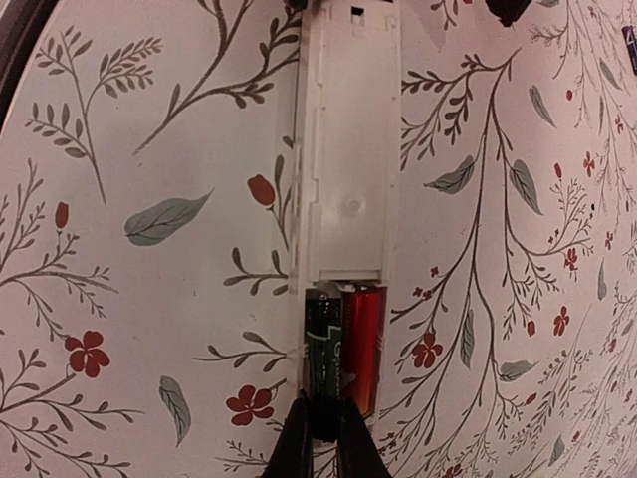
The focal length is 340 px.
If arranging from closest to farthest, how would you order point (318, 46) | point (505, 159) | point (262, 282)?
point (318, 46), point (262, 282), point (505, 159)

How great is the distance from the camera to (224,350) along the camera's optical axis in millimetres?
109

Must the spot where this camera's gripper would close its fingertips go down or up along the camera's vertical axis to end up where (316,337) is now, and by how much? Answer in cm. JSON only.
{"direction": "up", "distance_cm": 2.5}

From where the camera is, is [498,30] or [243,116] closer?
[243,116]

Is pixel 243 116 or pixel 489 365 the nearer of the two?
pixel 243 116

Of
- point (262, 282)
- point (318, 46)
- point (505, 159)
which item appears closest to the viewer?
point (318, 46)

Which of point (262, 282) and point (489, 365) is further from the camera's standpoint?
point (489, 365)

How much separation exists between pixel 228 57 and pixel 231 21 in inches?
0.58

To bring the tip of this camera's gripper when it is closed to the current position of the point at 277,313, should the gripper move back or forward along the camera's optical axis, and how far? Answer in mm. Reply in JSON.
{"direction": "forward", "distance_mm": 20}

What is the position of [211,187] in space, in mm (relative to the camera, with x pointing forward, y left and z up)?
(104, 35, 16)

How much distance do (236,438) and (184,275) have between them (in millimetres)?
67

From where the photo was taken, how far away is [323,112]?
0.291 feet

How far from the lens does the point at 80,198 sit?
93 mm

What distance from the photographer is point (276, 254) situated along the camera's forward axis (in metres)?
0.111

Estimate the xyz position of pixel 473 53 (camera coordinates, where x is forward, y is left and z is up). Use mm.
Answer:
(126, -68, 82)

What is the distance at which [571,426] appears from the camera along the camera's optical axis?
17.7cm

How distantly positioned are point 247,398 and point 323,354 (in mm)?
46

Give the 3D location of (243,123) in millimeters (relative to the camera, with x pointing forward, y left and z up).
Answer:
(105, 25, 37)

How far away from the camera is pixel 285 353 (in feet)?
0.378

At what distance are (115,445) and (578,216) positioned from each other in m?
0.251

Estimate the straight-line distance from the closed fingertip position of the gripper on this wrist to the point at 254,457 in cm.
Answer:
5.1

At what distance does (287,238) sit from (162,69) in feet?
0.237

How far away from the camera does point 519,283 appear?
0.142m

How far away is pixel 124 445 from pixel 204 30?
6.23 inches

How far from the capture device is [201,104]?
3.97 inches

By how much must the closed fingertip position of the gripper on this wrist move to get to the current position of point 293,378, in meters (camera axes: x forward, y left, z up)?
(0.023, 0.011, 0.000)

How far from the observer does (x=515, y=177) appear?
136 mm
